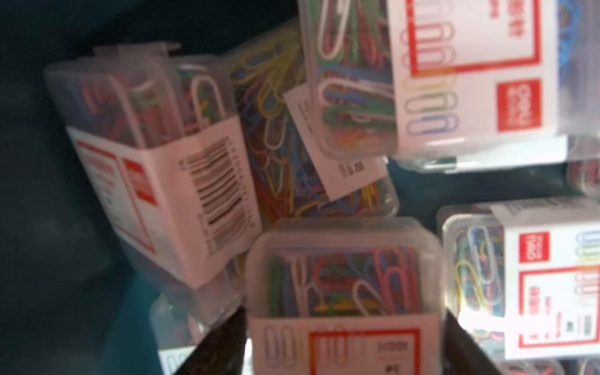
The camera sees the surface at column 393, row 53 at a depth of 0.06 meters.
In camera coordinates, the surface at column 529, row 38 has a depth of 0.05 meters.
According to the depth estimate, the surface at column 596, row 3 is 0.05 meters from the camera.
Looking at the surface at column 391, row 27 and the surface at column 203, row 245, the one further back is the surface at column 203, row 245.
